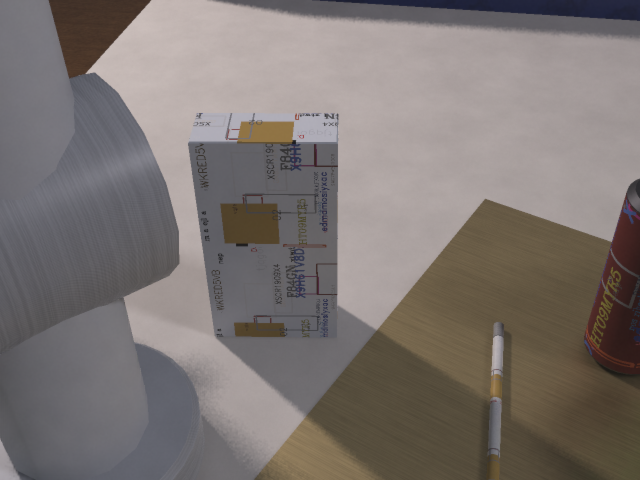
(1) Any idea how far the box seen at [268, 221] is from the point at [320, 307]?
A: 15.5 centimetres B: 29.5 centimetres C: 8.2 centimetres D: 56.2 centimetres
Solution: C
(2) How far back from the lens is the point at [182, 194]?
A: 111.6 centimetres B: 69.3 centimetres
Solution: B
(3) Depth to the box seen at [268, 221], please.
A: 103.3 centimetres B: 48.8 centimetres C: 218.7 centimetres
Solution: B
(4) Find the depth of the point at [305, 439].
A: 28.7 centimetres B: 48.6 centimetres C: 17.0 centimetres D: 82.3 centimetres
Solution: B
